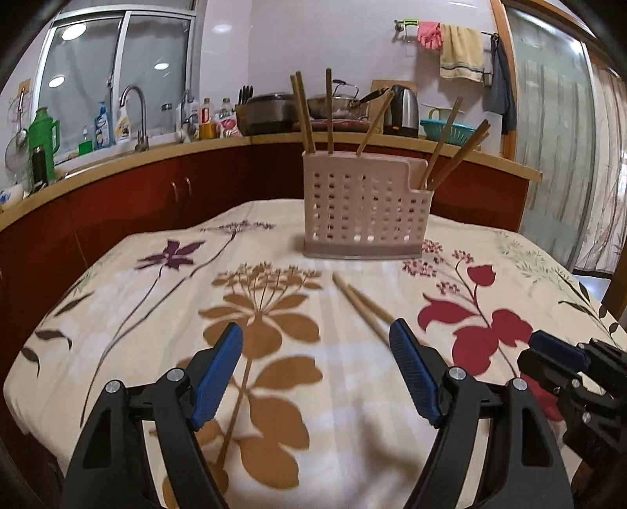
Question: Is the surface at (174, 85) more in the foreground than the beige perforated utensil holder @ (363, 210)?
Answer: Nope.

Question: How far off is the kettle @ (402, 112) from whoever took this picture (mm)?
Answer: Roughly 735 millimeters from the viewpoint.

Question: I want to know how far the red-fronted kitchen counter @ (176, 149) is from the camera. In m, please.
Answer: Close to 0.643 meters.

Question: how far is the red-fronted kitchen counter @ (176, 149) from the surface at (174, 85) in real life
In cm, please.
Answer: It comes to 100.6 centimeters.

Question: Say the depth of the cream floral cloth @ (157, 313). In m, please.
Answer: Estimated at 0.231 meters.

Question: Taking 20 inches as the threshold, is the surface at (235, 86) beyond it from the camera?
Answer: Yep.

